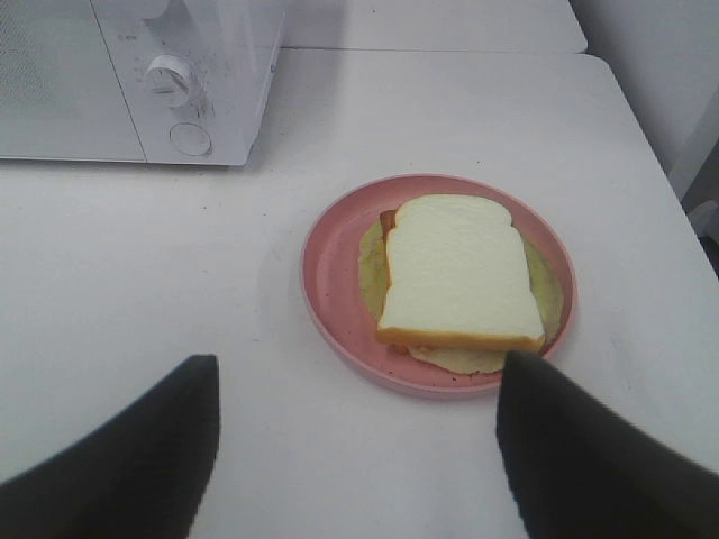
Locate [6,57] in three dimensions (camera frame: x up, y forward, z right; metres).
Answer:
(0.151, 0.450, -0.280)

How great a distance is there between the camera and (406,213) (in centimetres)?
43.6

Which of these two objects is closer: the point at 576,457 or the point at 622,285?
the point at 576,457

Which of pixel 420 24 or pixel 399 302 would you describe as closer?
pixel 399 302

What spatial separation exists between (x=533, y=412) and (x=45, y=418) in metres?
0.376

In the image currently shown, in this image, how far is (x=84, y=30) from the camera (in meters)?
0.430

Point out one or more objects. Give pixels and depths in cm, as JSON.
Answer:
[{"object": "sandwich", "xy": [455, 271], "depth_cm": 40.0}, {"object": "plate", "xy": [331, 271], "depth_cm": 45.8}]

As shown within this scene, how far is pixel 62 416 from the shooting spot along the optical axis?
0.379 metres

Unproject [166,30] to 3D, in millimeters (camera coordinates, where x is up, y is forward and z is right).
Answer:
(164, 425, -145)

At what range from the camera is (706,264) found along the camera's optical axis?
47.2cm

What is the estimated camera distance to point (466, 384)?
392 mm

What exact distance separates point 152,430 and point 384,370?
0.321 metres

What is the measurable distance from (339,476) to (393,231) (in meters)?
0.175

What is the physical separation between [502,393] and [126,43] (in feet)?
1.388

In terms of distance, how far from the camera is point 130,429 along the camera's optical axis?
0.085 meters

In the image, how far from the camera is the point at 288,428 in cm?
37.3

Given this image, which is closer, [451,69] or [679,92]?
[679,92]

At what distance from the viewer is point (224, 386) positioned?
15.50 inches
